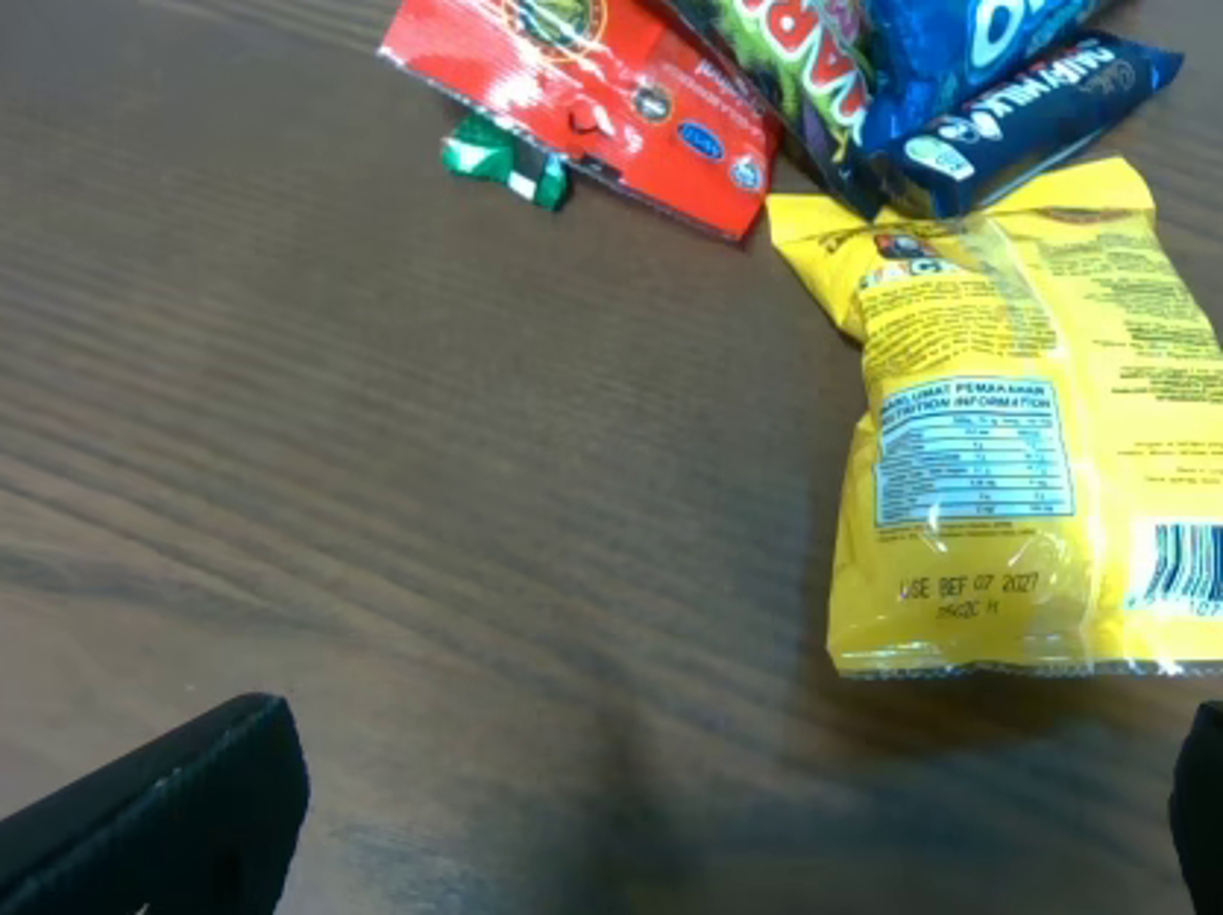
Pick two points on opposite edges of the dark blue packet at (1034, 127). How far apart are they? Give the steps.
True size: about 2.9 cm
Edge pixels: (1007, 81), (1055, 162)
Size in pixels = sqrt((1055 - 1007)^2 + (162 - 81)^2) = 94 px
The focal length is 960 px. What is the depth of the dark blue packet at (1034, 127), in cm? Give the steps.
Depth = focal length * true size / size in pixels = 960 * 2.9 / 94 = 29.6 cm
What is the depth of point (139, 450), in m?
0.225
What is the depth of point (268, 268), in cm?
26.0
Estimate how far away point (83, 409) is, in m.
0.230
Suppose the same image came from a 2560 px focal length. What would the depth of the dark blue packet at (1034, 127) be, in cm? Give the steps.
Depth = focal length * true size / size in pixels = 2560 * 2.9 / 94 = 79.0 cm
